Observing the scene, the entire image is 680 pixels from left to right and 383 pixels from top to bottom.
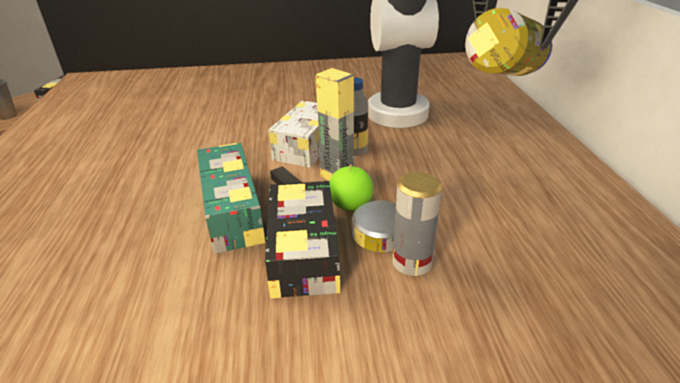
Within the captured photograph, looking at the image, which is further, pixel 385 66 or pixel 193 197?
pixel 385 66

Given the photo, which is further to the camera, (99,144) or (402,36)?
(99,144)

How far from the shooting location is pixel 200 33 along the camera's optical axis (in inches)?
48.85

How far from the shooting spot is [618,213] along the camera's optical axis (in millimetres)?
702

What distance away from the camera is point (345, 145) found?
2.451 ft

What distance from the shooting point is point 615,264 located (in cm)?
61.3

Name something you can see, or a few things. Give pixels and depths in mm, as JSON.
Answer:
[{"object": "box", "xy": [301, 241], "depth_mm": 565}, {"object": "jar", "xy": [506, 43], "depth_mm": 439}]

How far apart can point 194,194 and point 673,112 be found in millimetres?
767

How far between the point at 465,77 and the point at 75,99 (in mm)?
972

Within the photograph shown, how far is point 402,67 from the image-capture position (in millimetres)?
903

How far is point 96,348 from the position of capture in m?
0.52

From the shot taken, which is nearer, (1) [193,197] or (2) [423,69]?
(1) [193,197]

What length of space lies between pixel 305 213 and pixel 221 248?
5.24 inches

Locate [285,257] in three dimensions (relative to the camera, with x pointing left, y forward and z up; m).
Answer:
(0.064, 0.541, -0.078)

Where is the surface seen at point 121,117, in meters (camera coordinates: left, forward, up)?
(0.490, 1.021, 0.166)

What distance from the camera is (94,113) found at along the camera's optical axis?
1041 mm

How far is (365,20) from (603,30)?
0.62 meters

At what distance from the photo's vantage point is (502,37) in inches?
17.35
